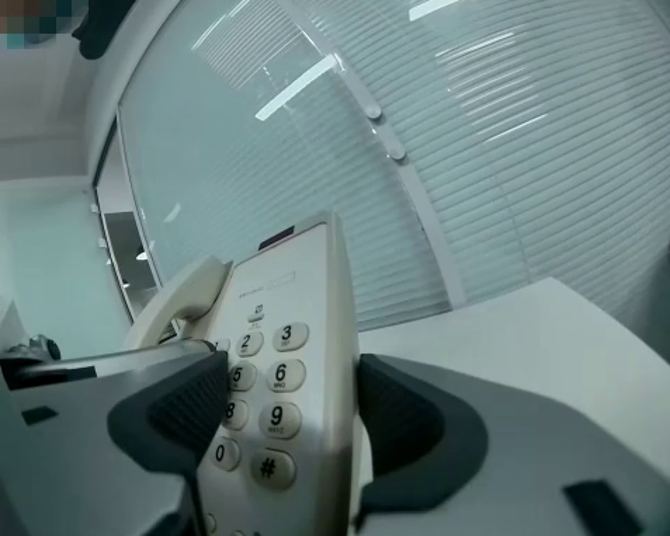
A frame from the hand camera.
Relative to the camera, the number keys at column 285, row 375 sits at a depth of 8.5 centimetres.
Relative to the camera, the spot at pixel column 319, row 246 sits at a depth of 11.9 centimetres.
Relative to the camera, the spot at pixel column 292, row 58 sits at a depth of 38.9 centimetres.
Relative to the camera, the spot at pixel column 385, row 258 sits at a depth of 46.6 centimetres.
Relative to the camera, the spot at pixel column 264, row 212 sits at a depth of 52.4 centimetres.
